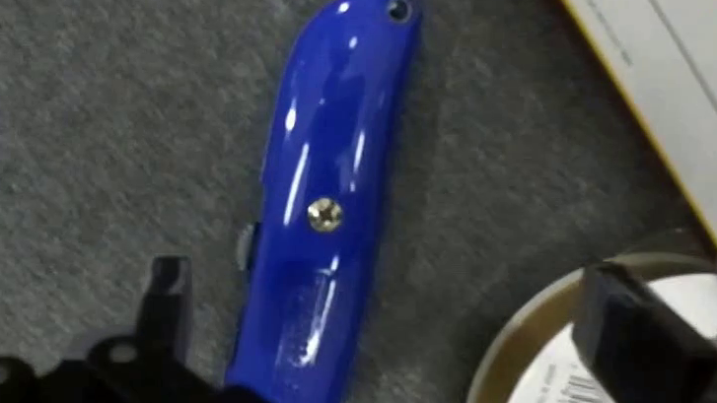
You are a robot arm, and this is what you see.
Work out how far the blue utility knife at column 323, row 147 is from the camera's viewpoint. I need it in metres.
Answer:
0.179 metres.
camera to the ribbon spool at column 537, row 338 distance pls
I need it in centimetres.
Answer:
19.4 centimetres.
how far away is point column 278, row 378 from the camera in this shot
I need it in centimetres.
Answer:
18.8 centimetres.
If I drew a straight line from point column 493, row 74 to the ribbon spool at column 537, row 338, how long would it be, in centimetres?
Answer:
6.9 centimetres.
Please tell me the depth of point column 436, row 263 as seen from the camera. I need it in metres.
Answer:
0.200 metres.
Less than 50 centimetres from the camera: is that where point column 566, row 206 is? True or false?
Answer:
True.
